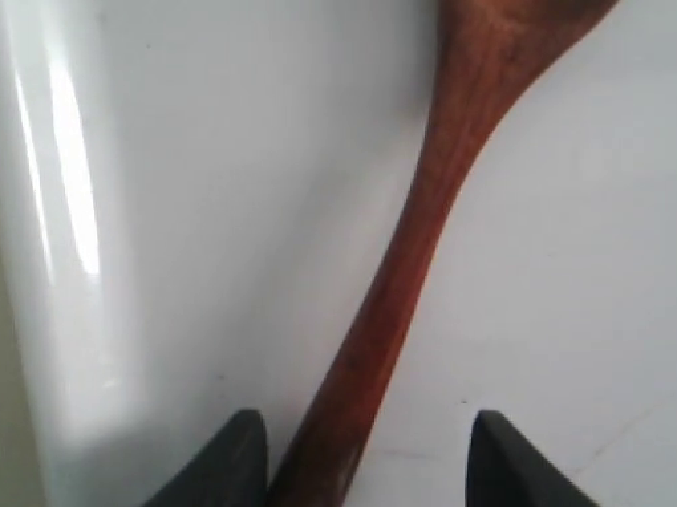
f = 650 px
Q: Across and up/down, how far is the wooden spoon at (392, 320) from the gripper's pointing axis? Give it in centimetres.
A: Right: 0.4 centimetres, up: 2.6 centimetres.
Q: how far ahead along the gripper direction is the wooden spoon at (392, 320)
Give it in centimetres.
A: 0.7 centimetres.
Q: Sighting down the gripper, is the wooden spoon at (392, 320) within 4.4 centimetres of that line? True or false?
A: True.
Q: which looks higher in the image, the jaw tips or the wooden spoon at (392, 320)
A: The wooden spoon at (392, 320).
